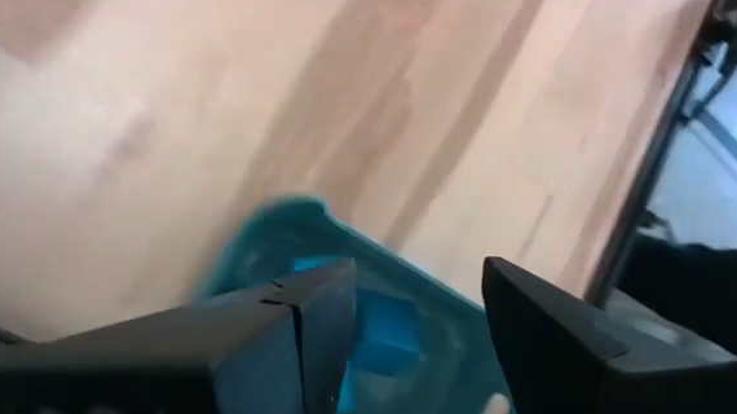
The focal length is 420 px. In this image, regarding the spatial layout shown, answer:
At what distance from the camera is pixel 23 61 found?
0.587 ft

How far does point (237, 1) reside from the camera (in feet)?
0.685

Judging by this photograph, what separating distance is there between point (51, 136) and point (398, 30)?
0.585 ft

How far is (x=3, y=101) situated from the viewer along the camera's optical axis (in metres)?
0.176

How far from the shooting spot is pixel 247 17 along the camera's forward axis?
0.210m

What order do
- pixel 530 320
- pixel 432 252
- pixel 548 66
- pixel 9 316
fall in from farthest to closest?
pixel 548 66 > pixel 432 252 > pixel 9 316 > pixel 530 320

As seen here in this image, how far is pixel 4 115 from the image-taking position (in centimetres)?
17.6

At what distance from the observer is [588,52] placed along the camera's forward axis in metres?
0.288

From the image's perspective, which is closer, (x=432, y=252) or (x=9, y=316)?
(x=9, y=316)

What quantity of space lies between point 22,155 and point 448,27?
22.3 centimetres

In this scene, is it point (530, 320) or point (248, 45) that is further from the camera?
point (248, 45)

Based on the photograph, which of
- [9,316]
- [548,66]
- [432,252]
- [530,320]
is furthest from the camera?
[548,66]

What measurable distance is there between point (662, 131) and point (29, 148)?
389 mm

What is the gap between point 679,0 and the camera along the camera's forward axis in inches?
12.70

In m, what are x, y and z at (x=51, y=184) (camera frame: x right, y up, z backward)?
(-0.135, 0.010, -0.181)

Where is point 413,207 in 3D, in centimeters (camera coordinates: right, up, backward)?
(2.6, 0.0, -23.9)

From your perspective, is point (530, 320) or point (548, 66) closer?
point (530, 320)

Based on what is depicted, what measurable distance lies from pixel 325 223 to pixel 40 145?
12.6 cm

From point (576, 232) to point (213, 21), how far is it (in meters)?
0.254

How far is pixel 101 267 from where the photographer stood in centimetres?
18.7

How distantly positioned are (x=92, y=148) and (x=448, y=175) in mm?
179

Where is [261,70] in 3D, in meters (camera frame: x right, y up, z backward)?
(-0.054, 0.069, -0.212)

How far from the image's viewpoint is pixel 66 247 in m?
0.183
